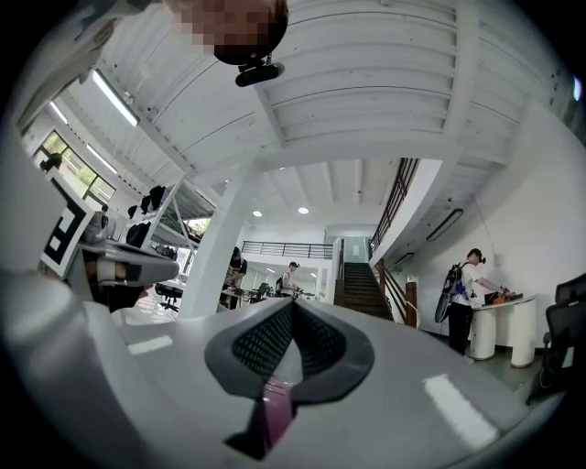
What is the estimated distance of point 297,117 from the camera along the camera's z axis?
1291 mm

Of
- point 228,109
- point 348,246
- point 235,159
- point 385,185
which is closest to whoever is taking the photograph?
point 228,109

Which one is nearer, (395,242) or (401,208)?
(401,208)

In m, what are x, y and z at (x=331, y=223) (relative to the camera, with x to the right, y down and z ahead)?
(1.654, -0.350, 6.405)

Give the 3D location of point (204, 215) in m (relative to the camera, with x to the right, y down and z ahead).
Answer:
(-1.138, -0.181, 1.503)

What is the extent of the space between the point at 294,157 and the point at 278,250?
18.047 feet

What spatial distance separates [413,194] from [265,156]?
242.5 cm

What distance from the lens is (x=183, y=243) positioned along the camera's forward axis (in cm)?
115.9

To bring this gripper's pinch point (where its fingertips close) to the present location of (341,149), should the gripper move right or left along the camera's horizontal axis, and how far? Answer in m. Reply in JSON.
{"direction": "right", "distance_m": 0.480}

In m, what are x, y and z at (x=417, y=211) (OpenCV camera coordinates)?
(2.037, -0.325, 1.869)

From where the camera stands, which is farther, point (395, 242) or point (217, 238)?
point (395, 242)

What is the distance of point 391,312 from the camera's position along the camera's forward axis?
8.777 ft

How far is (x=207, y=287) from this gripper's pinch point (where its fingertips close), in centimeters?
120.3

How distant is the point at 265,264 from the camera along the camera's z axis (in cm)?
649.9

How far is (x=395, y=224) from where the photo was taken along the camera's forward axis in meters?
2.86

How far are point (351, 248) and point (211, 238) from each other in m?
5.83

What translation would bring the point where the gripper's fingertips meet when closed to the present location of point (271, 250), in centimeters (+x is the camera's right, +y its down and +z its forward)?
(-126.8, 95.1, 662.7)

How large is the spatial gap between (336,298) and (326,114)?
108.46 inches

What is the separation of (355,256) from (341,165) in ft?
12.47

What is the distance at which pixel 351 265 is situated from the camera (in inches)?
205.75

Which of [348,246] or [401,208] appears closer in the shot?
[401,208]

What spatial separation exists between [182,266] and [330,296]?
223.63 inches

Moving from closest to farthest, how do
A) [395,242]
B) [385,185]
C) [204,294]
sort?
[204,294]
[395,242]
[385,185]

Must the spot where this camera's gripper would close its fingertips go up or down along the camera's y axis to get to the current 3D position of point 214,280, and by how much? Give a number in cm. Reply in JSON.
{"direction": "down", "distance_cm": 38.1}

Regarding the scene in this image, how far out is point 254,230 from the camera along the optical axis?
300.35 inches

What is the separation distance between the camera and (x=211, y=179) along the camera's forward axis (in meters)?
2.03

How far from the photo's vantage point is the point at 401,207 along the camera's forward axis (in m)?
2.46
